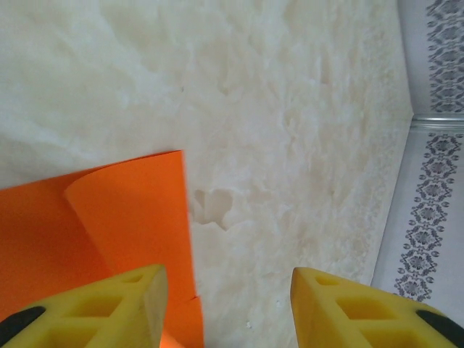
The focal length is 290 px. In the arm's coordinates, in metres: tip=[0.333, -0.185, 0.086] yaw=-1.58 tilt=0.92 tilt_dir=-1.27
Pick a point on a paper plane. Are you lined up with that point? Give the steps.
Paper plane: pixel (109, 217)
Going straight down, the gripper lands at: (112, 226)
Gap right in the picture ≈ -0.002 m
Gap up in the picture ≈ 0.005 m
Picture right, in the arm's axes = (cos(yaw), sin(yaw)) = (cos(-1.58), sin(-1.58)) = (-0.009, -1.000)
Picture up, in the arm's axes = (-sin(yaw), cos(yaw)) = (1.000, -0.009)
Move = gap right × picture right + gap up × picture up = -0.002 × (-0.009, -1.000) + 0.005 × (1.000, -0.009) = (0.005, 0.002) m
Target = tip + move = (0.333, -0.185) + (0.005, 0.002) = (0.338, -0.183) m
Distance to move = √(0.005² + 0.002²) = 0.005 m
Lined up (within 0.02 m)? 0.005 < 0.02, so yes
